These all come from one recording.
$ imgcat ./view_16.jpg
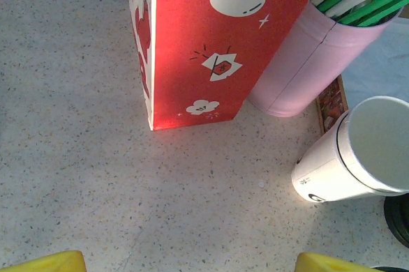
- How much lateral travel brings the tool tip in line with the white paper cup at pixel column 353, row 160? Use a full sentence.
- To be in line with the white paper cup at pixel column 353, row 160, the fingertips should slide 5.3 in to the right.
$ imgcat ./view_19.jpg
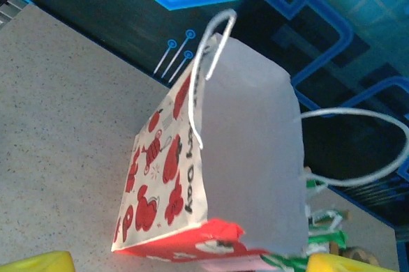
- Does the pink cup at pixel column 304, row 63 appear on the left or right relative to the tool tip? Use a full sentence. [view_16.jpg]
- Aligning the TCP with the pink cup at pixel column 304, row 63 requires a shift to the right.
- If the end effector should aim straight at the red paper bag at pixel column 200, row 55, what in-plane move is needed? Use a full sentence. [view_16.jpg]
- Pointing the fingers straight at the red paper bag at pixel column 200, row 55 calls for a shift of 0.3 in to the right and 2.1 in up.
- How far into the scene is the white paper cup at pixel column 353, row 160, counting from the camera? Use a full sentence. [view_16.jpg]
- The camera sees the white paper cup at pixel column 353, row 160 at a depth of 8.7 in.
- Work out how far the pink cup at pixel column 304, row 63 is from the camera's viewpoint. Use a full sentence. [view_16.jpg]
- The distance from the camera to the pink cup at pixel column 304, row 63 is 10.7 in.
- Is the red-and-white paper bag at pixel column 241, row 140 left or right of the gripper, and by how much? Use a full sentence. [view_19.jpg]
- The side offset from the fingertips to the red-and-white paper bag at pixel column 241, row 140 works out to 2.2 in to the right.
